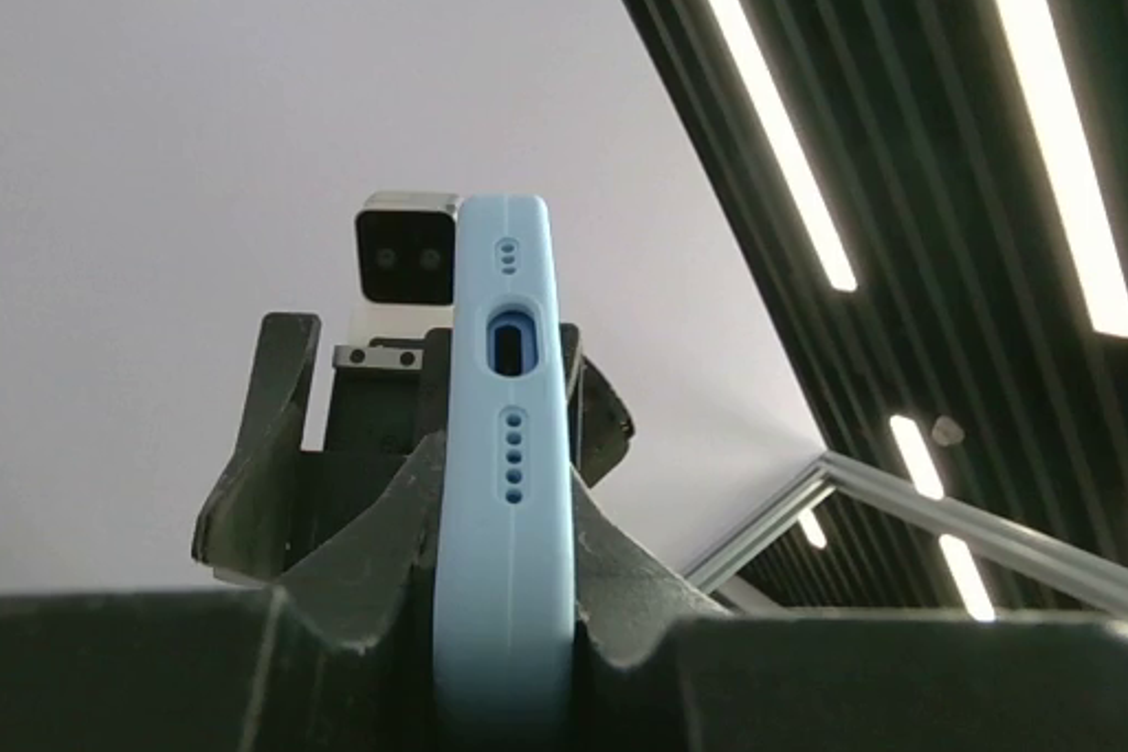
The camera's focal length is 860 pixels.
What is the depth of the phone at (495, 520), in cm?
7.4
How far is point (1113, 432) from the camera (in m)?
2.168
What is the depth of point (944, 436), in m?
2.813
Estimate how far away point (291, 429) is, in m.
0.298
